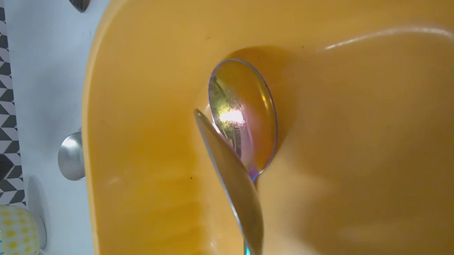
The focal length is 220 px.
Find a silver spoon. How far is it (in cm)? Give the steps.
Location: (70, 153)
Opposite edges: (69, 136), (72, 180)
Apparent size = √((72 - 69)² + (180 - 136)²) = 44 px
True size ≈ 5.2 cm
Depth = focal length · true size / apparent size = 220 · 5.2 / 44 = 26.0 cm
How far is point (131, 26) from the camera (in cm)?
8.4
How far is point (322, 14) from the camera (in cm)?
8.0
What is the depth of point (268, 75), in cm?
11.1
